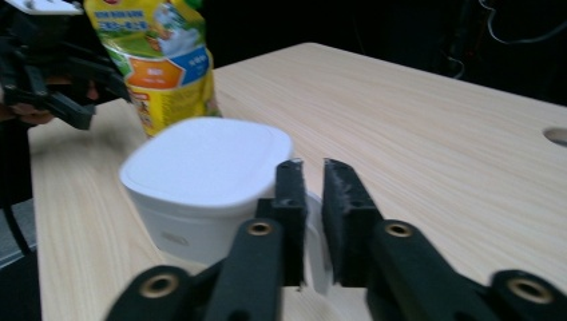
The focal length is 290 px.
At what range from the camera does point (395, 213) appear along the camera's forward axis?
0.264 metres

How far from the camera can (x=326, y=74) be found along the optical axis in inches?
21.49

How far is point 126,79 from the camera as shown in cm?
27.0

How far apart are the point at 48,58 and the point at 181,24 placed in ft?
0.613

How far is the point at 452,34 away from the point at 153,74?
4.731ft

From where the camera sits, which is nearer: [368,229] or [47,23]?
[368,229]

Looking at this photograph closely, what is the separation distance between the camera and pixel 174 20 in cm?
24.0

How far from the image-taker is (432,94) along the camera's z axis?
453 mm

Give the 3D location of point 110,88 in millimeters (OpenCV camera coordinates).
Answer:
(-219, -90, 366)

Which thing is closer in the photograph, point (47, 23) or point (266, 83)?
point (47, 23)

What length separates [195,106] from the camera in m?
0.282

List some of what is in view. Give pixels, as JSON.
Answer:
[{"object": "white-lidded jar", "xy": [203, 178]}]

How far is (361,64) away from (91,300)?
1.803 feet

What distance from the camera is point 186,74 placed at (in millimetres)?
260

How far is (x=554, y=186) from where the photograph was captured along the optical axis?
27.6cm

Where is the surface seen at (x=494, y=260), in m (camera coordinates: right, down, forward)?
(0.161, 0.076, 0.220)

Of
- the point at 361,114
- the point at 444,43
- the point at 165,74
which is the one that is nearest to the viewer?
the point at 165,74

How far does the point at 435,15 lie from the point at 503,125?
110.2 centimetres
